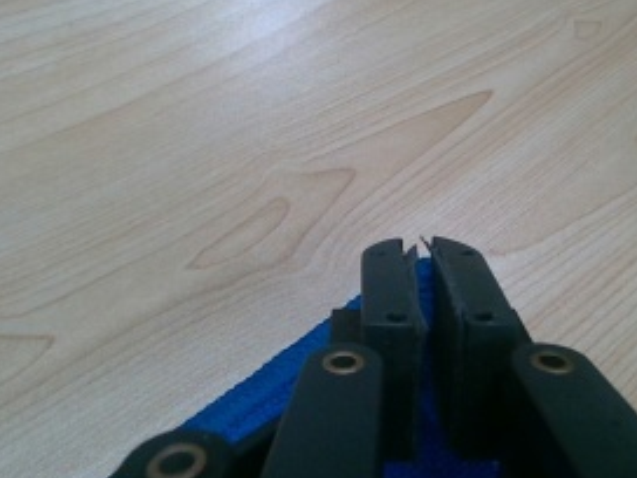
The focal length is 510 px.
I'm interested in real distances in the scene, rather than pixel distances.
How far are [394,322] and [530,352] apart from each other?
0.021 m

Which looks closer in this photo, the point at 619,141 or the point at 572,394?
the point at 572,394

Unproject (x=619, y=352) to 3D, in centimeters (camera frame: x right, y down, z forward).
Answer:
(9.1, 3.4, 14.5)

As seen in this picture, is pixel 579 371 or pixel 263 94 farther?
pixel 263 94

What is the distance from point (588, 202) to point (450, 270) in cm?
10.6

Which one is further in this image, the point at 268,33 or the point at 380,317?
the point at 268,33

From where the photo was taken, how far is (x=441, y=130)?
185mm

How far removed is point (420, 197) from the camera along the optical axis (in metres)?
0.167

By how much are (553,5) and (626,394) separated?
0.183 m

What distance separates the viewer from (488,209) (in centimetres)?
16.8

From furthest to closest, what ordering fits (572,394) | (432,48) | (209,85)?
(432,48) → (209,85) → (572,394)

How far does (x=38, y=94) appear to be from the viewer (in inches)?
6.87

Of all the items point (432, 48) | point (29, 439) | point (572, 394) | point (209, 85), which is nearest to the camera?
point (572, 394)

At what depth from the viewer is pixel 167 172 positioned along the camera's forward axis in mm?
164

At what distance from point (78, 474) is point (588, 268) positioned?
15.5cm

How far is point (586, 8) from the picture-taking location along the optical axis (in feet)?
0.770

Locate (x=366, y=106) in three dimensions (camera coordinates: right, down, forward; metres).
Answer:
(0.018, -0.048, 0.187)

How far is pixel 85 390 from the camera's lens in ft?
0.422

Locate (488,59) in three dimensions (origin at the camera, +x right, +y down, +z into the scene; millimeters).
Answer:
(71, -75, 207)

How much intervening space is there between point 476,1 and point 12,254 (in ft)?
0.683

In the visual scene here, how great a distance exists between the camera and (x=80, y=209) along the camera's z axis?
15.4 cm

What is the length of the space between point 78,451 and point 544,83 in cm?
20.5

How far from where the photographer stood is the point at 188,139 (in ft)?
0.561
